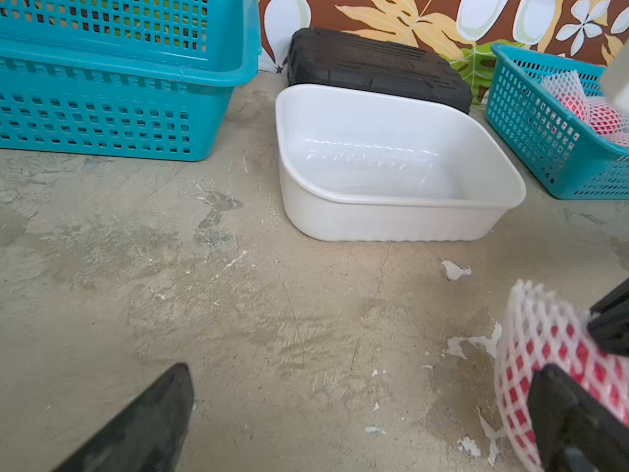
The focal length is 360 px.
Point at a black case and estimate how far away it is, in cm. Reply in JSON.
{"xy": [333, 58], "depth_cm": 43.6}
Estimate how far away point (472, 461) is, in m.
0.227
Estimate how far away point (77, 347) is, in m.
0.209
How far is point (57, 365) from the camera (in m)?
0.200
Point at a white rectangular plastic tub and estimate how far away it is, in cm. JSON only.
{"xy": [393, 168], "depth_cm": 42.2}
